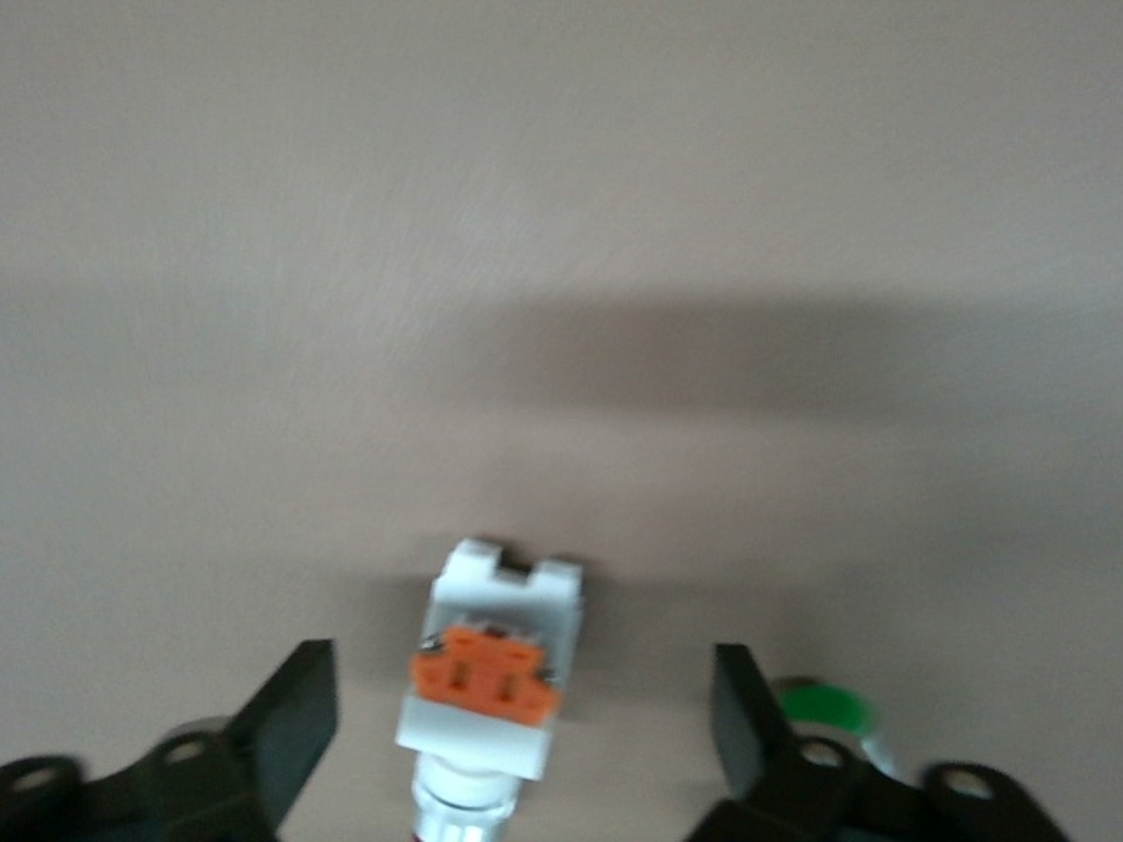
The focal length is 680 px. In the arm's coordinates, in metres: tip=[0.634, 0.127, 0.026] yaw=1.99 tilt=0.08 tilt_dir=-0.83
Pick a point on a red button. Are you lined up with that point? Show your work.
Red button: at (493, 677)
Where the gripper would land: (524, 684)
Error right in the image ~ -0.007 m
Error up in the image ~ 0.002 m
Image right, in the arm's axes = (cos(yaw), sin(yaw)) = (cos(1.99), sin(1.99)) = (-0.407, 0.913)
Image up, in the arm's axes = (-sin(yaw), cos(yaw)) = (-0.913, -0.407)
Move = error right * image right + error up * image up = -0.007 * (-0.407, 0.913) + 0.002 * (-0.913, -0.407) = (0.001, -0.007) m
Goal = tip + move = (0.634, 0.127) + (0.001, -0.007) = (0.635, 0.120) m
Distance to move = sqrt(0.001**2 + (-0.007)**2) = 0.007 m
Lined up (within 0.02 m)? 0.007 < 0.02, so yes
